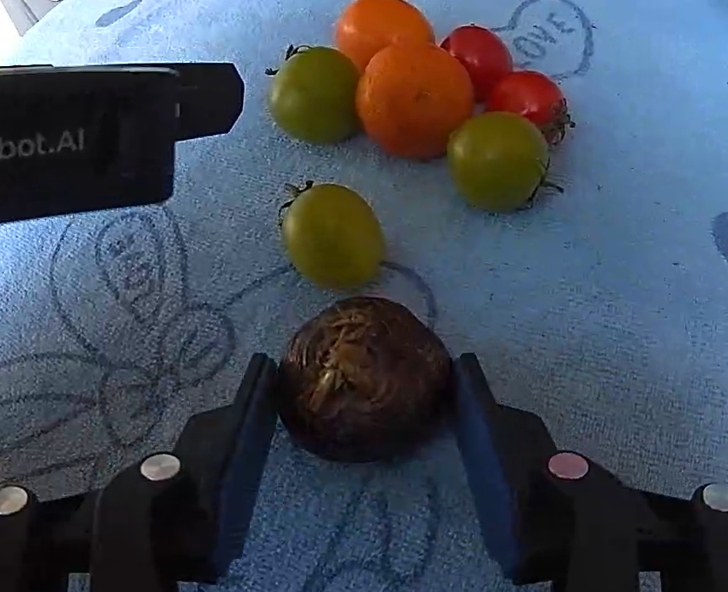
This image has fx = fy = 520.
1. distance from camera to the blue cloth at x=663, y=362 (cm)? Answer in JSON.
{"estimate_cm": 12.2}
2. distance from camera to point x=247, y=413 (cm)? Answer in JSON.
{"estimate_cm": 9.8}
3. distance from camera to the lone green tomato at x=334, y=235 (cm)? Answer in JSON.
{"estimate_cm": 13.9}
4. distance from camera to the brown rough round fruit at x=366, y=392 (cm)? Answer in JSON.
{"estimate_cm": 11.0}
